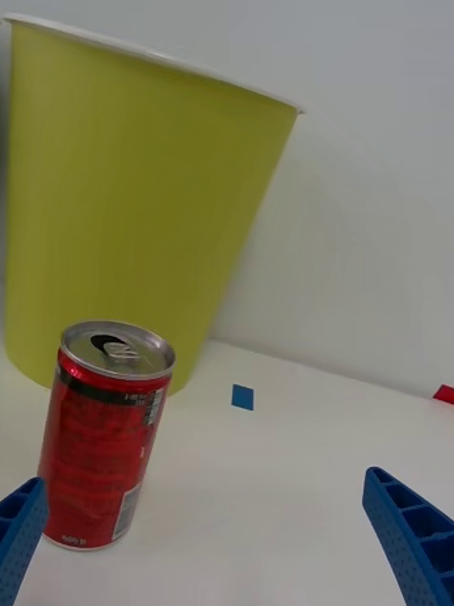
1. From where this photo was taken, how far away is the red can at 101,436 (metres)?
Its depth is about 0.217 m.
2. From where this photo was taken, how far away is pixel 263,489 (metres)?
Its depth is about 0.331 m.
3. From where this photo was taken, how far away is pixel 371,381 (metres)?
Its depth is about 0.556 m.
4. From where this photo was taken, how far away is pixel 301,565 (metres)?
Its depth is about 0.280 m.
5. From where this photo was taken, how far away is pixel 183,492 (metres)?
Its depth is about 0.307 m.
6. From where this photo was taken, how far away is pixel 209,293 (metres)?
Its depth is about 0.379 m.
